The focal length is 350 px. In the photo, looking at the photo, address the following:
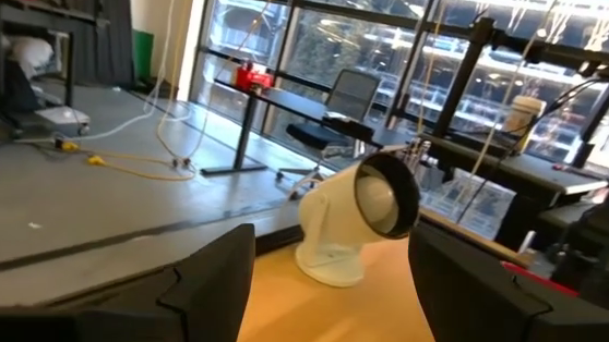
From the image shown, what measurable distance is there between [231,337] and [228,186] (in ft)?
9.753

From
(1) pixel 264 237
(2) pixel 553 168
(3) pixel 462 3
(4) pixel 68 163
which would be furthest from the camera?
(3) pixel 462 3

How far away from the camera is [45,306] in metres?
0.303

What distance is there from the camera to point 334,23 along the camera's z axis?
4.131 m

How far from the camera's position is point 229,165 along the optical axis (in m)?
3.472

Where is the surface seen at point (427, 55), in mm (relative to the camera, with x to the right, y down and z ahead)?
(1218, -1153, 3545)

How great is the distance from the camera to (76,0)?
109.16 inches

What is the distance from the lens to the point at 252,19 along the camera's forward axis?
479.0 centimetres

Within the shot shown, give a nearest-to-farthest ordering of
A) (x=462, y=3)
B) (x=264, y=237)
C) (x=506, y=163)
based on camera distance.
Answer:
(x=264, y=237) → (x=506, y=163) → (x=462, y=3)

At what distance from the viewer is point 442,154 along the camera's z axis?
1.185m

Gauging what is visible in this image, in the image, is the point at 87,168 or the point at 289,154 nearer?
the point at 87,168

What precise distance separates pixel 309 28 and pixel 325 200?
13.937 feet

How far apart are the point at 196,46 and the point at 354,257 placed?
5332 mm

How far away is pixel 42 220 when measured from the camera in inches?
72.71

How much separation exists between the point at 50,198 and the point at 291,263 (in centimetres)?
217.1

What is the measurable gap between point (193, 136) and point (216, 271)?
412.0 cm

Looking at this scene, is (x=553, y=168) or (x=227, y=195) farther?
(x=227, y=195)

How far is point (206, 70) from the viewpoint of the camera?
17.156 ft

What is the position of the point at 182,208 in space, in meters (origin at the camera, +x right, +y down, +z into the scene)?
(-0.843, 0.261, 2.423)

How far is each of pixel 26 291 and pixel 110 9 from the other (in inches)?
165.46

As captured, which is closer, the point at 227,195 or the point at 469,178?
the point at 469,178

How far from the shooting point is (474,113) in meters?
3.270

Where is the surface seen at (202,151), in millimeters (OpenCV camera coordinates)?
(-1042, -194, 3593)
